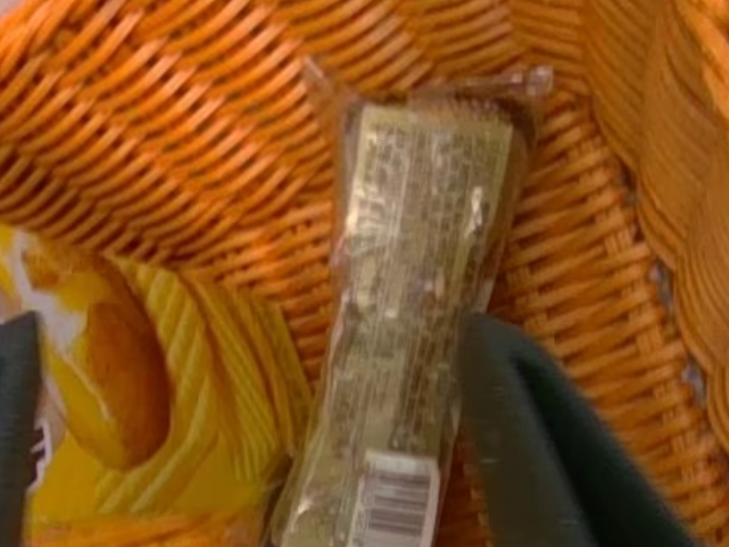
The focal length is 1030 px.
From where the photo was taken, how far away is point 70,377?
6.93 inches

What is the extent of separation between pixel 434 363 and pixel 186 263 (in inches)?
3.77

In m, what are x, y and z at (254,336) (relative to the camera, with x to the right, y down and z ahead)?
(-0.027, 0.015, 0.248)

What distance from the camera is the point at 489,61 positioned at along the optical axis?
0.246 m

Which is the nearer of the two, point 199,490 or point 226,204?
point 199,490

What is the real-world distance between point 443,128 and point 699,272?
0.056 m

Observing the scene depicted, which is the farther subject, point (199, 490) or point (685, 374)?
point (685, 374)

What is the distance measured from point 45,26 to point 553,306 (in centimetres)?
12.8

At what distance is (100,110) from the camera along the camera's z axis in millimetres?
248

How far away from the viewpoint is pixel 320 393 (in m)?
0.220

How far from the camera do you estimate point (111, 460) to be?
18.0 centimetres

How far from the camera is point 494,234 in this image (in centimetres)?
22.5

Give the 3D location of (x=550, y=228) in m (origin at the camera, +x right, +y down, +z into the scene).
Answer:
(0.040, -0.009, 0.244)

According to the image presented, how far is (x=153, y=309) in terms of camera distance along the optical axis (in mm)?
213

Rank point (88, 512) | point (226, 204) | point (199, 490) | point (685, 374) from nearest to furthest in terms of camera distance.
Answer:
1. point (88, 512)
2. point (199, 490)
3. point (685, 374)
4. point (226, 204)

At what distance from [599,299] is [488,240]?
0.102 feet

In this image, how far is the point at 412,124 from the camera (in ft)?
0.732

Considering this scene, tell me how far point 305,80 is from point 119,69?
0.141 ft

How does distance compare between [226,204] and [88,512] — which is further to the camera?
[226,204]

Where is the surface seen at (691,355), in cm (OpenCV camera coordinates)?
(6.5, 1.7, 22.6)

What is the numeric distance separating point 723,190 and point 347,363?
0.256 feet

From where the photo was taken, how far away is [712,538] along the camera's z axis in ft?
0.716

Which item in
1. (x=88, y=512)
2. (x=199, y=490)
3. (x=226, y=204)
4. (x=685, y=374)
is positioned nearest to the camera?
(x=88, y=512)
